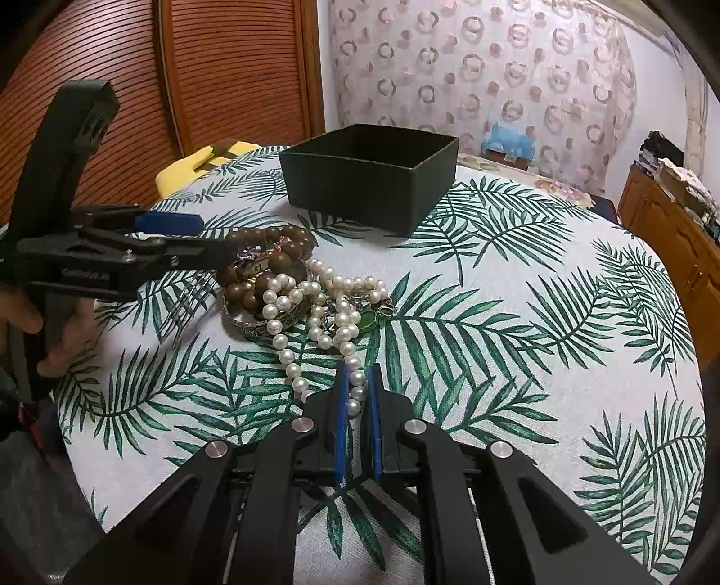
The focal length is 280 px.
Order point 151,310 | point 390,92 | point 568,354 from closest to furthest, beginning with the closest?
1. point 568,354
2. point 151,310
3. point 390,92

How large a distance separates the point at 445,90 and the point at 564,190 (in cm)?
117.6

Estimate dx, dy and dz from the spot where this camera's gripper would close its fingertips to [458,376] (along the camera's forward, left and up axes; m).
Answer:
(0.000, -0.049, 0.000)

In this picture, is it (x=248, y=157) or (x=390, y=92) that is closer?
(x=248, y=157)

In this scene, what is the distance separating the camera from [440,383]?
128 millimetres

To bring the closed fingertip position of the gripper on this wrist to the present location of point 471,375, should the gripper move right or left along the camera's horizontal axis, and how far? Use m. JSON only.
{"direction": "right", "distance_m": 0.056}

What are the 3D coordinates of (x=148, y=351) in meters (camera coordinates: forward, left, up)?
(0.147, 0.142, -0.032)

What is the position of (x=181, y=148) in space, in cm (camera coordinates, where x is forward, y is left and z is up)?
(68.6, 59.8, 52.5)

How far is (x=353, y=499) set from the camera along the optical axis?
93mm

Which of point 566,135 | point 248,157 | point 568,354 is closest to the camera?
point 568,354

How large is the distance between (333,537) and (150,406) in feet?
0.399

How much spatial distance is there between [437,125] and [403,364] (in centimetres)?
215.9

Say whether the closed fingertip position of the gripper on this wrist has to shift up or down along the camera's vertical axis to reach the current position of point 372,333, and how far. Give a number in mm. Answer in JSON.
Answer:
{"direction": "up", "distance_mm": 20}

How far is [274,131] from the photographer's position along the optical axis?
1.035 meters

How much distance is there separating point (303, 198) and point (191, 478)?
0.236 meters

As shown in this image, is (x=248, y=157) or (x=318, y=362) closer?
(x=318, y=362)

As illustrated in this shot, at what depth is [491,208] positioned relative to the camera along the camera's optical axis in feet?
0.789

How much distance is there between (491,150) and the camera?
1.520 meters

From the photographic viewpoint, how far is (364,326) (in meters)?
0.147

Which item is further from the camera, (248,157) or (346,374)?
(248,157)

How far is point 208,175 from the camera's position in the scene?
1.217 ft

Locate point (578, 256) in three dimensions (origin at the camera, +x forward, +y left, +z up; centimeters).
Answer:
(18.9, -19.8, 4.3)

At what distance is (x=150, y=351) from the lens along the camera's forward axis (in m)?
0.147

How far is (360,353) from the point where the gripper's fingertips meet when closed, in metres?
0.017

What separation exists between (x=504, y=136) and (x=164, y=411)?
7.120ft

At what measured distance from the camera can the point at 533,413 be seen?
11.1cm

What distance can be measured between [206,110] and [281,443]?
3.552 feet
